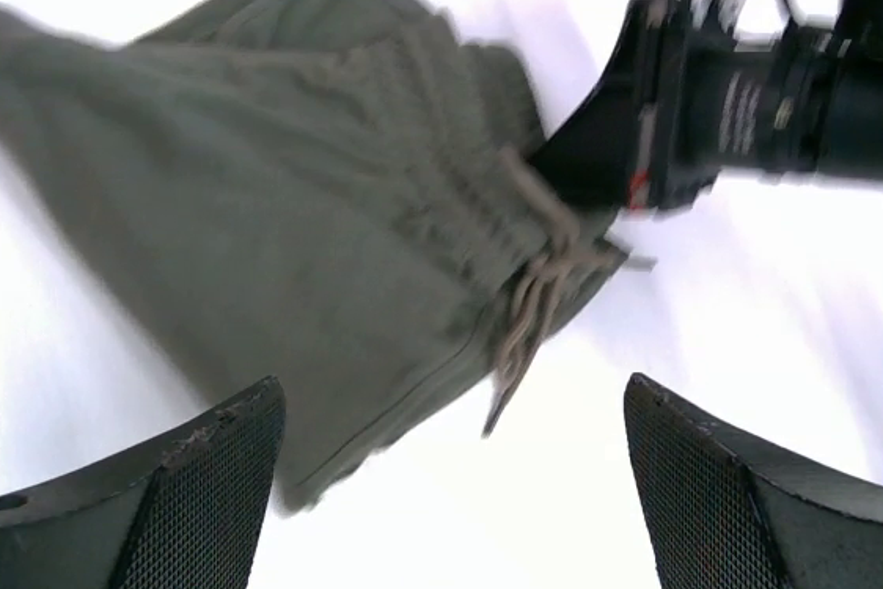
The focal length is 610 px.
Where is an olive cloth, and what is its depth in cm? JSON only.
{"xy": [291, 176], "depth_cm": 30.2}
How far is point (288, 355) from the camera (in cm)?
28.6
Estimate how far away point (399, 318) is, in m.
0.302
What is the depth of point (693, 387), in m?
0.387
